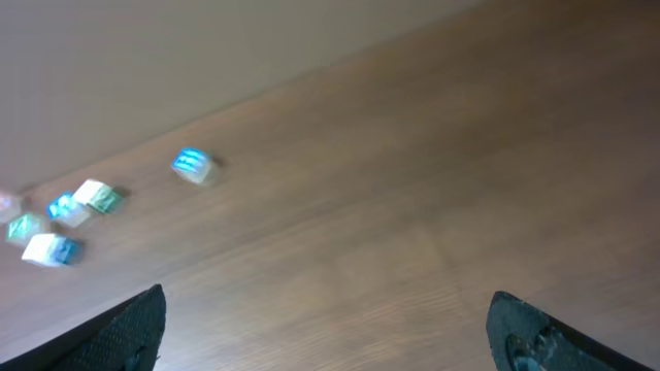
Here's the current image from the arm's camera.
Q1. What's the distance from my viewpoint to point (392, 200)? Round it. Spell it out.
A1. fourteen inches

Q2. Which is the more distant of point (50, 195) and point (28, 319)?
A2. point (50, 195)

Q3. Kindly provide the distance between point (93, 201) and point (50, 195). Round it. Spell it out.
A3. five inches

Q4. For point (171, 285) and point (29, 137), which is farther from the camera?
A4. point (29, 137)

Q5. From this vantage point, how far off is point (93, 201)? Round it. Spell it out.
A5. sixteen inches

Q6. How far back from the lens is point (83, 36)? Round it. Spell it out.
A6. fifteen inches

